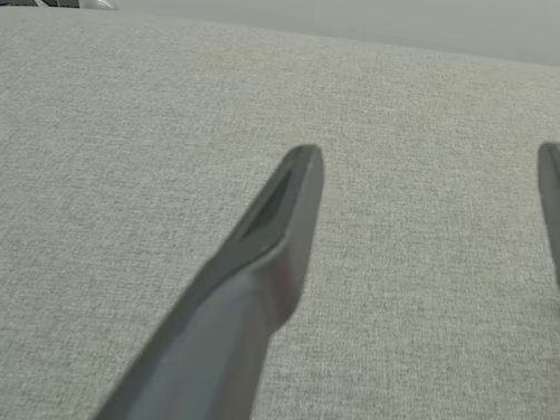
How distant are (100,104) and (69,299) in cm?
14.3

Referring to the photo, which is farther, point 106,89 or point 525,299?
point 106,89

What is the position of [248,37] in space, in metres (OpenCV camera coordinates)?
(-0.026, -0.137, 0.436)

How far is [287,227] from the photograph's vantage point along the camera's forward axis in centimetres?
8.7

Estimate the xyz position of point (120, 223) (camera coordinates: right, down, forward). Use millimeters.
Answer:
(-71, 5, 276)

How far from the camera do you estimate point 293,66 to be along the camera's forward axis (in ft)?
1.285

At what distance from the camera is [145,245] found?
0.265 meters

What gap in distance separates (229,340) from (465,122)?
0.977 ft

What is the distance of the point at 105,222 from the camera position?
276mm

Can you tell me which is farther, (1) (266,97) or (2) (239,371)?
(1) (266,97)

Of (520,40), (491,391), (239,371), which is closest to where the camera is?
(239,371)

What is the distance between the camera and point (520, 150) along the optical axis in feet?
1.030

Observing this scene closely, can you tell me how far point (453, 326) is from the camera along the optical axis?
229 millimetres

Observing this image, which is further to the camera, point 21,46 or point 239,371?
point 21,46

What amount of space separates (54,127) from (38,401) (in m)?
0.162

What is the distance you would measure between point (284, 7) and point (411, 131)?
1.388ft

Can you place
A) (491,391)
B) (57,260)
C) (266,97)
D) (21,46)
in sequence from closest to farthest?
(491,391) → (57,260) → (266,97) → (21,46)

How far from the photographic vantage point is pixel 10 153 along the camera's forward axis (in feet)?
1.029

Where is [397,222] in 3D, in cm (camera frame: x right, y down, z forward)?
(5.8, 0.7, 27.1)

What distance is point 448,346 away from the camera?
224 mm

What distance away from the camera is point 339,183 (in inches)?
11.47

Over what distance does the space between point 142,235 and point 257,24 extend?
50.9 centimetres
